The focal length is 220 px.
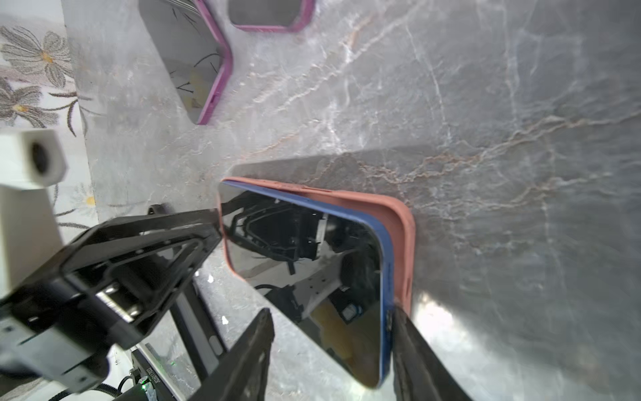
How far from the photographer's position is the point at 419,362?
7.1 cm

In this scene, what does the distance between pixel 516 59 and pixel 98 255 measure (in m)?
0.228

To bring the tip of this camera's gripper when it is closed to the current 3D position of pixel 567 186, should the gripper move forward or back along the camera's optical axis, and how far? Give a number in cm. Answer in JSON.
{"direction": "back", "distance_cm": 1.9}

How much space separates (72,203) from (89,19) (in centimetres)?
36.9

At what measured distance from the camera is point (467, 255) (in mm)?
95

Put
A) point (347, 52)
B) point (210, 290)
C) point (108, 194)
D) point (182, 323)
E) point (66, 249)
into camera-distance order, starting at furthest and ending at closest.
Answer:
1. point (108, 194)
2. point (182, 323)
3. point (210, 290)
4. point (66, 249)
5. point (347, 52)

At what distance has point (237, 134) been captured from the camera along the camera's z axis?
174 mm

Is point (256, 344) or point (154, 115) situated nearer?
point (256, 344)

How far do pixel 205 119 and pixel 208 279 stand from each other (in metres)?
0.150

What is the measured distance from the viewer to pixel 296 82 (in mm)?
135

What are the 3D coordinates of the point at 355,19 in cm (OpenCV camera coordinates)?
(1.3, -7.8, 11.0)

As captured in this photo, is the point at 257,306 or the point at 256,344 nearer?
the point at 256,344

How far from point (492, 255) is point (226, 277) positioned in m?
0.208

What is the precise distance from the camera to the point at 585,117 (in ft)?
0.234

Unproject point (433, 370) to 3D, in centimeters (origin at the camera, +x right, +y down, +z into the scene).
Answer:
(3.0, 4.8, 6.6)

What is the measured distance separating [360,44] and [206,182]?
0.174 meters

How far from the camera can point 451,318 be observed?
0.102 metres

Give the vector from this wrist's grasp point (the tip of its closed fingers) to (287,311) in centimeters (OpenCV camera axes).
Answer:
(-2.3, 1.5, 3.8)

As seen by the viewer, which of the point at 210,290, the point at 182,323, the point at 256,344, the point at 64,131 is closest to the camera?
the point at 256,344

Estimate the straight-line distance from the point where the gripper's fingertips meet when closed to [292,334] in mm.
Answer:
90

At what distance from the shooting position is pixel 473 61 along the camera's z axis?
0.281 feet

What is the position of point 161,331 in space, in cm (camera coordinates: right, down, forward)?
(-26.1, 20.2, 35.1)

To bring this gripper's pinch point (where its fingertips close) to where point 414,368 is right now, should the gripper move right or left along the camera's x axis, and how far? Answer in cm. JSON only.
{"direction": "right", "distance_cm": 2.8}

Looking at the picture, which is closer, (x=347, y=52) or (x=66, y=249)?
(x=347, y=52)

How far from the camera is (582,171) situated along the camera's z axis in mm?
73

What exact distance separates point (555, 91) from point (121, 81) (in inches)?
17.32

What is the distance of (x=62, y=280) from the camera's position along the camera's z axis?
0.418 feet
